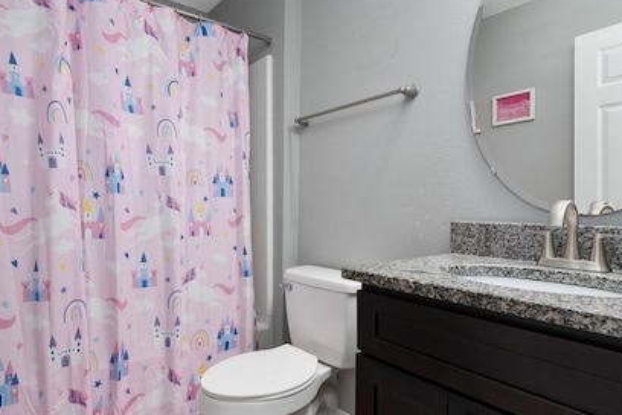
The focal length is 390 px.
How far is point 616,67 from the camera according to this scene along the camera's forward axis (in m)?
1.16

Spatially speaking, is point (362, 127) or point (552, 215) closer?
point (552, 215)

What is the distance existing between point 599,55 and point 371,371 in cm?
104

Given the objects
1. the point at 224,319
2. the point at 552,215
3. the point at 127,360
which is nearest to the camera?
the point at 552,215

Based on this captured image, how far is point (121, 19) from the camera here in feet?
5.07

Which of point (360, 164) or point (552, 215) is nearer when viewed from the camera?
point (552, 215)

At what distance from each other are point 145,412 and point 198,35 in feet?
5.61

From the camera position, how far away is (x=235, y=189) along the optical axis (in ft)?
6.26

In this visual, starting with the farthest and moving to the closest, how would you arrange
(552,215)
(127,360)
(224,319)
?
(224,319) → (127,360) → (552,215)

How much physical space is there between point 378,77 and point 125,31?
1.08m

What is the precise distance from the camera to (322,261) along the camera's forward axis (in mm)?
1887

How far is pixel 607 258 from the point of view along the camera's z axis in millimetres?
1130

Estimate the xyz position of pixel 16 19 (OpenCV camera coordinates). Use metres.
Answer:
(-1.09, -0.69, 1.29)

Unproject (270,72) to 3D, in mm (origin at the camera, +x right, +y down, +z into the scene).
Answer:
(-223, -698, 2012)

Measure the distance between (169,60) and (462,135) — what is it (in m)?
1.25

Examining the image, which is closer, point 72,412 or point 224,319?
point 72,412

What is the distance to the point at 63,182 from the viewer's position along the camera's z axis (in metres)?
1.33

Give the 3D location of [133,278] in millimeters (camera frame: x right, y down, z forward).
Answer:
(-746, 295, 1545)

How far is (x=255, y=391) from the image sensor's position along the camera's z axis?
49.6 inches

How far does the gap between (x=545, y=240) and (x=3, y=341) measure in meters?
1.75

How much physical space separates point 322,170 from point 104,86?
102cm

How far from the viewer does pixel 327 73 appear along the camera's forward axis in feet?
6.15

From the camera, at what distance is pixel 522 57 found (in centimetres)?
131
